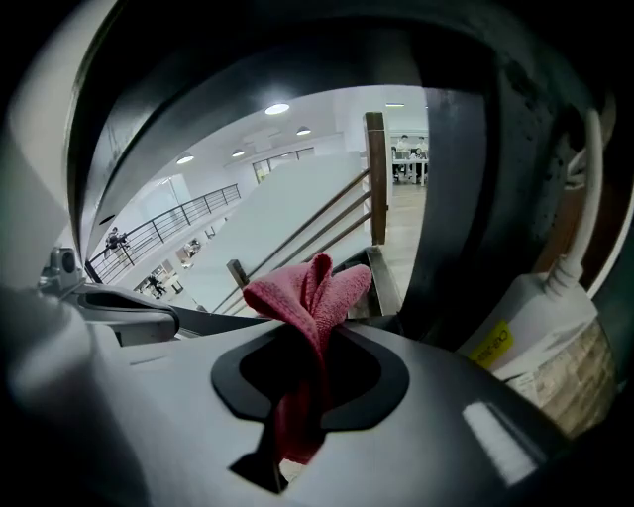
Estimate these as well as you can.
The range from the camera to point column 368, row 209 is 1.40 m.
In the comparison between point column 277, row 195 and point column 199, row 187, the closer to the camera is point column 277, row 195.
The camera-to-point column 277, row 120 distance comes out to 4.37 m.
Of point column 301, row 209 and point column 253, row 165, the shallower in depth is point column 301, row 209.
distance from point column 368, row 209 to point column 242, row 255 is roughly 1.69 m
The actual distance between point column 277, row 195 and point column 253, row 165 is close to 6.69 m.
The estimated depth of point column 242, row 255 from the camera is 1.94 m.
